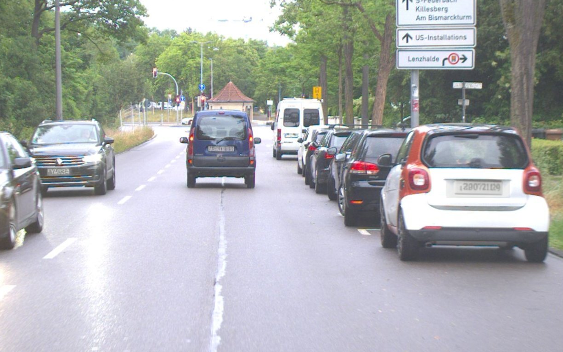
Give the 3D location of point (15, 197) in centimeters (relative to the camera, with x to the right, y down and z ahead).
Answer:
(-325, 26, 1920)

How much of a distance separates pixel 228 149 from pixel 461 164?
18.6 metres

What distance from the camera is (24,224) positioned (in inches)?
749

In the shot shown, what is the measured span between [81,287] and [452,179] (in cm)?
474

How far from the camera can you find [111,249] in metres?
18.5

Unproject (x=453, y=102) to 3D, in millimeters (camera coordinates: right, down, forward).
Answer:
(6974, -2973, 64285)

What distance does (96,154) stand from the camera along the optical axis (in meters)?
33.6

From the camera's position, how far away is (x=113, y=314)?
40.5ft

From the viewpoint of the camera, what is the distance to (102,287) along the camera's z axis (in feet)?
47.9

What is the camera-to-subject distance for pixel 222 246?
62.2 ft

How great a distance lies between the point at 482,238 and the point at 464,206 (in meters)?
0.40

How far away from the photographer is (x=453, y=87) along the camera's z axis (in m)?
61.3

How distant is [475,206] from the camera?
684 inches

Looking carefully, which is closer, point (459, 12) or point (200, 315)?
point (200, 315)

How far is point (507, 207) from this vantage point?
17.4 metres

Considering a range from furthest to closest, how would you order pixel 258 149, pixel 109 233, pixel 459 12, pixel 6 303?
pixel 459 12 > pixel 258 149 > pixel 109 233 > pixel 6 303

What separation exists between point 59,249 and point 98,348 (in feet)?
26.3

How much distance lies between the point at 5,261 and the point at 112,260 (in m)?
1.17

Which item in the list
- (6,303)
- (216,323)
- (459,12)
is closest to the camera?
(216,323)

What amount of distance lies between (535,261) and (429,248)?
122 cm

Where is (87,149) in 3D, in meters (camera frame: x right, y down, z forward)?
(-4.17, -0.57, 33.65)

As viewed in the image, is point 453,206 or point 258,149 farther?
point 258,149
